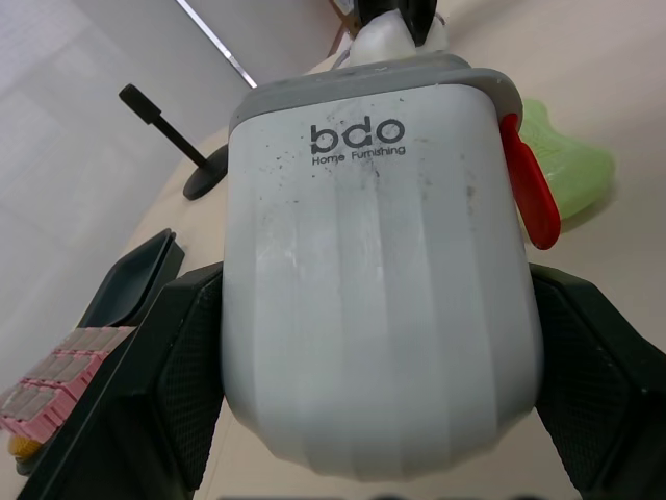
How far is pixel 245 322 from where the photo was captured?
0.07 m

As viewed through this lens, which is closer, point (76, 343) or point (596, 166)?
point (596, 166)

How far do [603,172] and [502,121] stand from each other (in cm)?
10.7

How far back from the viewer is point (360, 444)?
0.07 metres

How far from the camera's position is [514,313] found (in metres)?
0.07

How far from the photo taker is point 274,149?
0.285 feet

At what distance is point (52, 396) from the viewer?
1.011 ft

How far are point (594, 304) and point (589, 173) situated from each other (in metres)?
0.13

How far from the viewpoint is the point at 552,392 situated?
76 millimetres

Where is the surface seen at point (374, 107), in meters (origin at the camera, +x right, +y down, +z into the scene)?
(0.008, -0.029, 0.085)

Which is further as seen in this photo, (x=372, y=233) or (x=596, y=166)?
(x=596, y=166)

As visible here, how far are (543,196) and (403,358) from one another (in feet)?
0.18

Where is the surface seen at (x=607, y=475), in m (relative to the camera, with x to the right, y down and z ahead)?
(0.043, 0.035, 0.063)

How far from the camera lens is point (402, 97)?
0.276ft

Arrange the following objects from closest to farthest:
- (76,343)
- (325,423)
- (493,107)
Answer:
(325,423) → (493,107) → (76,343)

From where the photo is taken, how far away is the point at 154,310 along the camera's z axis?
0.07m

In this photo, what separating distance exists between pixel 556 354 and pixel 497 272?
19mm

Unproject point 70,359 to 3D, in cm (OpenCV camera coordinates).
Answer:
(-22.6, 9.4, 34.4)

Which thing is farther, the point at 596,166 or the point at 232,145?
the point at 596,166

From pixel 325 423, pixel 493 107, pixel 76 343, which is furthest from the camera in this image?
pixel 76 343

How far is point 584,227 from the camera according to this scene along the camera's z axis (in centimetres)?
17.4

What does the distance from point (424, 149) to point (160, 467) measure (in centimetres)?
7.1

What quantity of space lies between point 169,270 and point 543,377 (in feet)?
1.42
